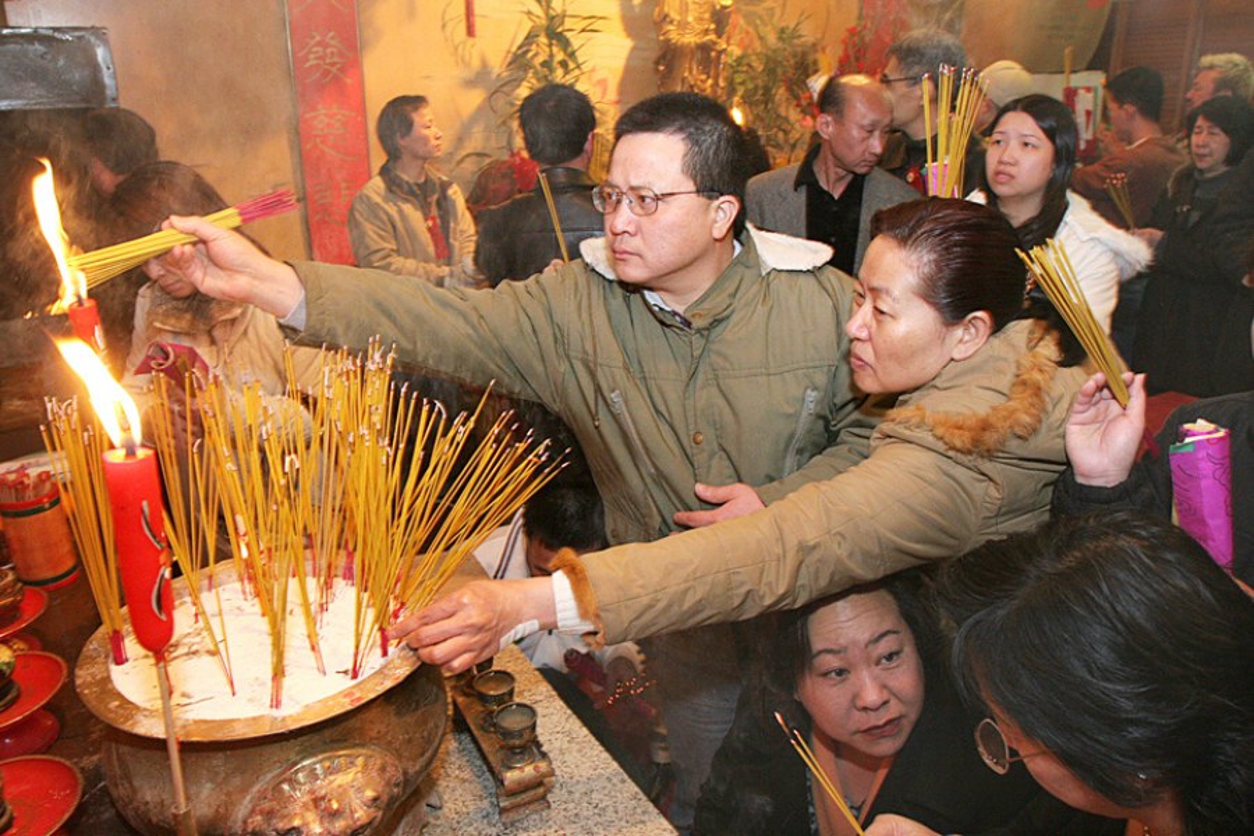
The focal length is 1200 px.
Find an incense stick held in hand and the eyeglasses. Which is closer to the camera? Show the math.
Incense stick held in hand: at (173, 237), depth ≈ 135.9 cm
Eyeglasses: at (637, 198), depth ≈ 154.1 cm
Depths: 135.9 < 154.1
Closer: incense stick held in hand
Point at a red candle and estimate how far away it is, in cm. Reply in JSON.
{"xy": [142, 542], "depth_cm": 81.0}
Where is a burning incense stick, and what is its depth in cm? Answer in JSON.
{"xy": [87, 507], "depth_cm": 118.6}
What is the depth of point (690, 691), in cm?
169.8
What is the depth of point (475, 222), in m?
2.130
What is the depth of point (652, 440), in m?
1.622
